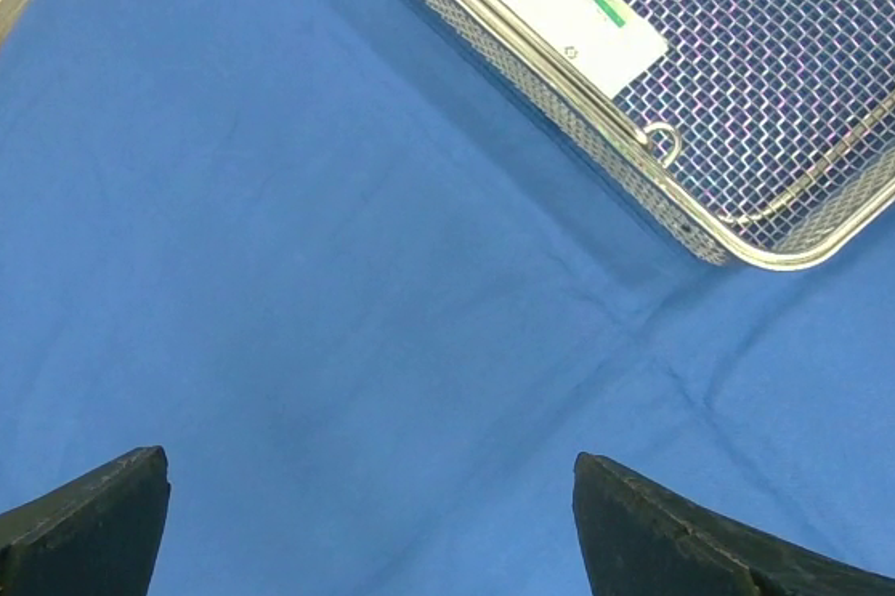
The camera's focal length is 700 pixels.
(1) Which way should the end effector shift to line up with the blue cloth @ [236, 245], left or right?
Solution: Left
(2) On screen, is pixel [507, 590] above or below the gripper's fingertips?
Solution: Below
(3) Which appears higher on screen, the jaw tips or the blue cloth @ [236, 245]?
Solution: The blue cloth @ [236, 245]
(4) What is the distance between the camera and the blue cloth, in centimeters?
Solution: 36 cm
